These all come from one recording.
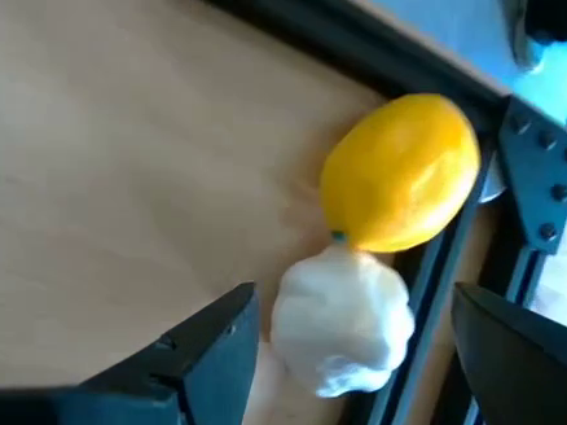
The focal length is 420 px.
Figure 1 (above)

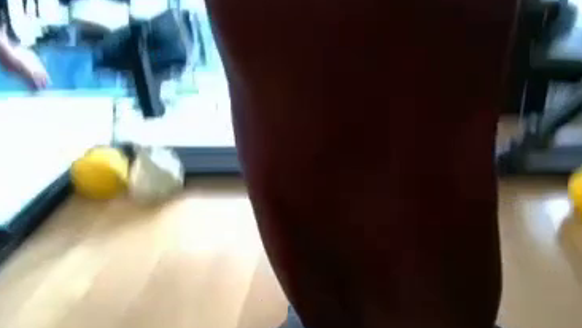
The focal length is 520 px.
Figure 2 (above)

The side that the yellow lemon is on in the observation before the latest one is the right.
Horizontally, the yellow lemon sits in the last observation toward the left.
